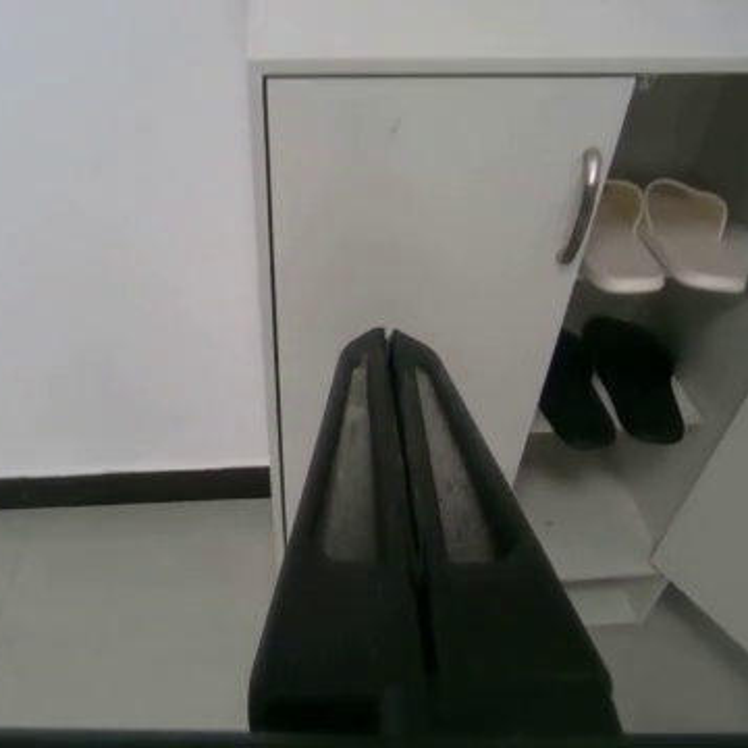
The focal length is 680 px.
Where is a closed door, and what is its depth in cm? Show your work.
Pixel: (429, 248)
Edges: (273, 304), (566, 304)
Size in the image = 566 - 273 = 293 px
Real size ≈ 25.0 cm
Depth = focal length · real size / size in the image = 680 · 25.0 / 293 = 58.0 cm
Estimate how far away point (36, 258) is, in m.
0.839
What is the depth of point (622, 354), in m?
0.880
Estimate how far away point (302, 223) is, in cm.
49.6
